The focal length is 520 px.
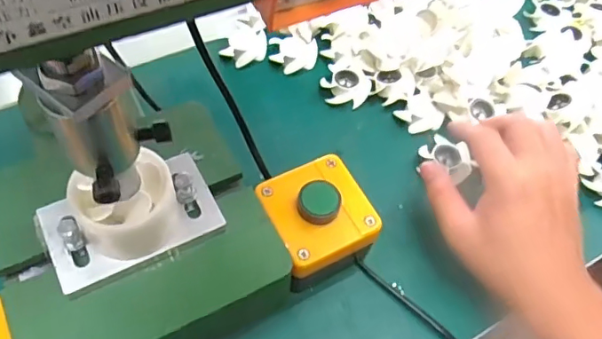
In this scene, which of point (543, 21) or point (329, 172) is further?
point (543, 21)

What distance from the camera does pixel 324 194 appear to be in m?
0.348

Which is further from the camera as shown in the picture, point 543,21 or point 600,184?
point 543,21

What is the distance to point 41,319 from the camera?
0.303m

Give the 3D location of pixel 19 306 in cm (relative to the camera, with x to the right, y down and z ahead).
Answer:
(-16.4, 8.0, 30.3)

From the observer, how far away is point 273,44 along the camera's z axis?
49.3 centimetres

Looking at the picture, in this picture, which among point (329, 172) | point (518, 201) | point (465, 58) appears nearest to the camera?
point (518, 201)

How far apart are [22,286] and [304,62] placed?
11.82 inches

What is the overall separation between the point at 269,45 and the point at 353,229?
22.6cm

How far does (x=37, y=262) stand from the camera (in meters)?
0.324

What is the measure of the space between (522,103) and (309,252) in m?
0.249

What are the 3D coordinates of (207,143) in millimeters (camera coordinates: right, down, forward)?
(-74, -21, 413)

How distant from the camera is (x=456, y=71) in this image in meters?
0.472

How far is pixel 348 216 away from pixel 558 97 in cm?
23.3

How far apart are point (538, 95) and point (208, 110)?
0.290 m

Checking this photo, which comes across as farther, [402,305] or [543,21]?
[543,21]

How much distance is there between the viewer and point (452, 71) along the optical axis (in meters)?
0.472

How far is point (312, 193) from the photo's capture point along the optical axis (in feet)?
1.136

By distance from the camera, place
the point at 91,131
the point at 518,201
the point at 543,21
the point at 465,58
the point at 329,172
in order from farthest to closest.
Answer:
the point at 543,21 → the point at 465,58 → the point at 329,172 → the point at 518,201 → the point at 91,131

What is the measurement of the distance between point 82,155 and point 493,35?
0.405 metres

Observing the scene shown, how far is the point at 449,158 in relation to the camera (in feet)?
1.437

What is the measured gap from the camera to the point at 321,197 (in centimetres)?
34.7

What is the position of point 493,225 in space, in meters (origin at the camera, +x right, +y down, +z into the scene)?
(0.123, 0.036, 0.335)
